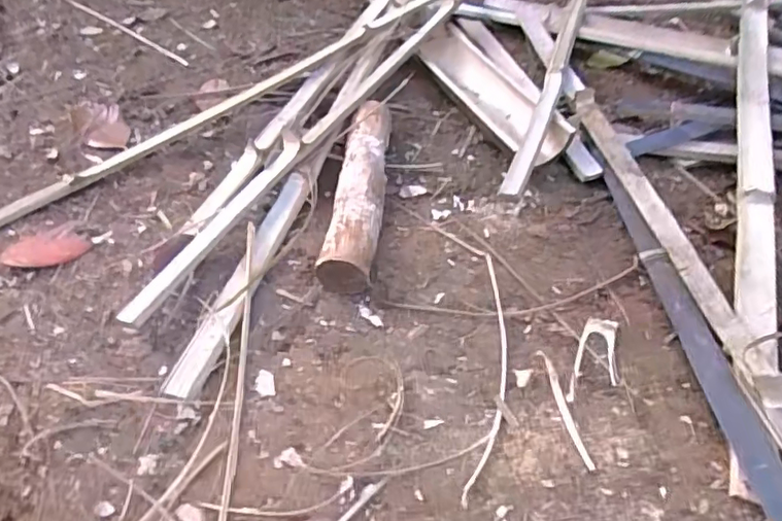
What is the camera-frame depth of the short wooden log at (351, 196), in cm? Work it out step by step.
Edge pixels: (381, 102), (339, 294)
True size parallel to the image plane ≈ 26.0 cm
Apparent size = √((381 − 339)² + (294 − 102)²) = 197 px
Focal length ≈ 600 px
Distance from the camera = focal length × true size ÷ apparent size = 600 × 26.0 ÷ 197 = 79.2 cm
